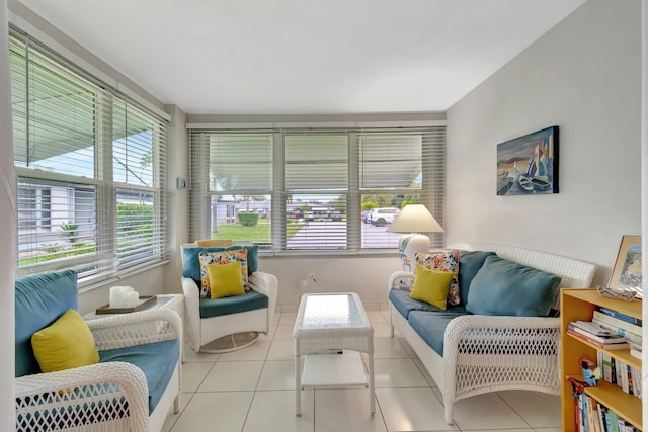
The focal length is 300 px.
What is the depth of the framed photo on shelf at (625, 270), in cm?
146.3
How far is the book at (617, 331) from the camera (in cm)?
133.4
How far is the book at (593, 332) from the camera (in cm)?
134.2
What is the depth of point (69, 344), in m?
1.353
